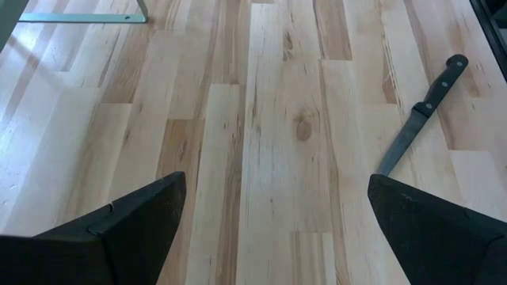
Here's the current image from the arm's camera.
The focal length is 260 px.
<question>Looking down from my wrist, is the black knife handle off to my left?</question>
<answer>No.</answer>
<question>Seen from my wrist camera, is the black knife handle above or below my line, and how far? In mm, please.</question>
<answer>Roughly 44 mm up.</answer>
<question>From the tips of the fingers, how far forward along the approach axis is the black knife handle? In mm, please.</question>
<answer>Estimated 230 mm.</answer>
